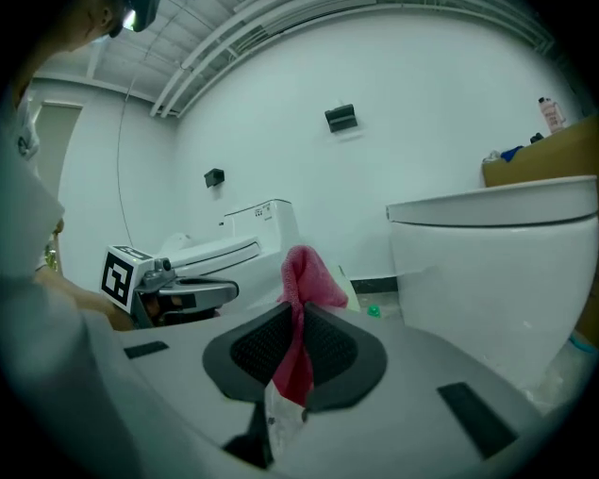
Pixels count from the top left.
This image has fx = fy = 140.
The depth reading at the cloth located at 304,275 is eleven centimetres.
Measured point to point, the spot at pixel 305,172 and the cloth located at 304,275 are eighty-five centimetres apart.
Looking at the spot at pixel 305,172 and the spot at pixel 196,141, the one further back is the spot at pixel 196,141.
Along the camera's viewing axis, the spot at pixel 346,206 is seventy-six centimetres out.
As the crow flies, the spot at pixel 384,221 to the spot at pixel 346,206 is twenty-two centimetres.
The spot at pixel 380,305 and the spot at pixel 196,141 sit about two hundred twenty-two centimetres from each other.
